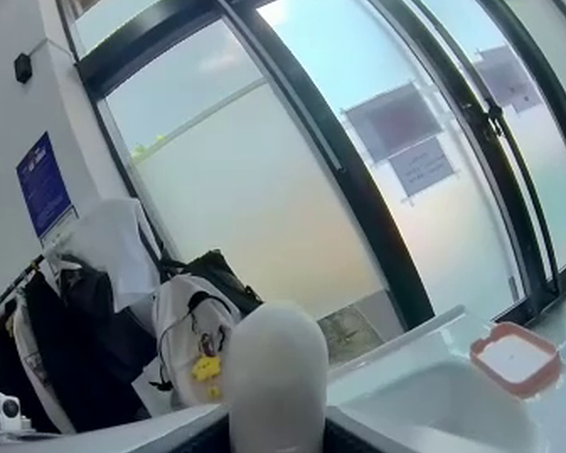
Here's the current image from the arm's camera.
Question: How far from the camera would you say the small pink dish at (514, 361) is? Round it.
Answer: Approx. 9 inches.

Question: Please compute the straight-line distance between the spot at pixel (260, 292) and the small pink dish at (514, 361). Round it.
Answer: Approx. 44 inches.

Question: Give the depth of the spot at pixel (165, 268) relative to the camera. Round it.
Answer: Approx. 33 inches.

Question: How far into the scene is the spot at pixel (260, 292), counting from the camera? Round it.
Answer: Approx. 49 inches.

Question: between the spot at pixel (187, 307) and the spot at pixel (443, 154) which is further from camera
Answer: The spot at pixel (443, 154).

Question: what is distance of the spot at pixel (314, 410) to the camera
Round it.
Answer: Approx. 3 inches.

